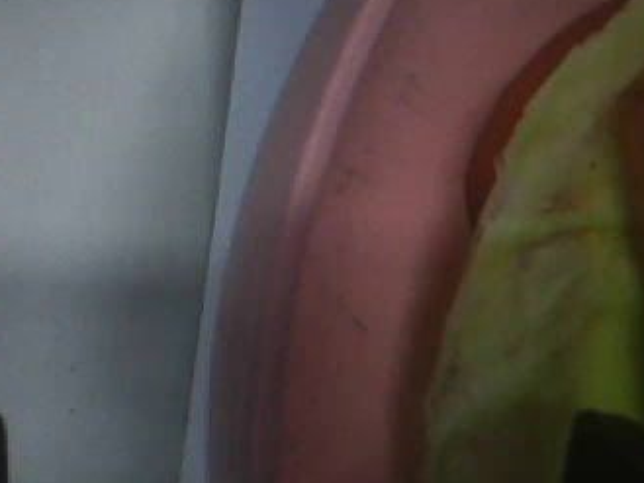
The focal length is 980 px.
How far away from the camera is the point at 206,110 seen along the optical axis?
196mm

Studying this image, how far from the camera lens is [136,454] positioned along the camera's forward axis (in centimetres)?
19.8

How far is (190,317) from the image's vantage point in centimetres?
20.1

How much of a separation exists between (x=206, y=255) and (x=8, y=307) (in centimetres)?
4.1

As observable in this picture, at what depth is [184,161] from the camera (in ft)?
0.64

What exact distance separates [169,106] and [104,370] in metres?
0.05

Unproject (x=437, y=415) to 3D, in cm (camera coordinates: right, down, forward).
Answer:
(1.6, 2.4, 13.7)

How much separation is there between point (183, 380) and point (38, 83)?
0.218ft

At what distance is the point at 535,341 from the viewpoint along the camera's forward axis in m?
0.14

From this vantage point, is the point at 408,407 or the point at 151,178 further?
the point at 151,178

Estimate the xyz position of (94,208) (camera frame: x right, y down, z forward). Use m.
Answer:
(-0.044, -0.006, 0.187)

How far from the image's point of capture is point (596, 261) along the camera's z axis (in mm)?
139

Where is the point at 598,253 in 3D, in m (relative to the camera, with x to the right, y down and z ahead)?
(0.039, 0.002, 0.139)

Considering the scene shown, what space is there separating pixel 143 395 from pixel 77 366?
0.62 inches

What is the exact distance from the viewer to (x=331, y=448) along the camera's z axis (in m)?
0.13

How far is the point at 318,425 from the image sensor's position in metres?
0.13

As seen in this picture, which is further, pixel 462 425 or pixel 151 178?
pixel 151 178

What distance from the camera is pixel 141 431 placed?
198mm

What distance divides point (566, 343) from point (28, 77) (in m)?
0.11

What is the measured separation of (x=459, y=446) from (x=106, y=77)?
9.7 cm
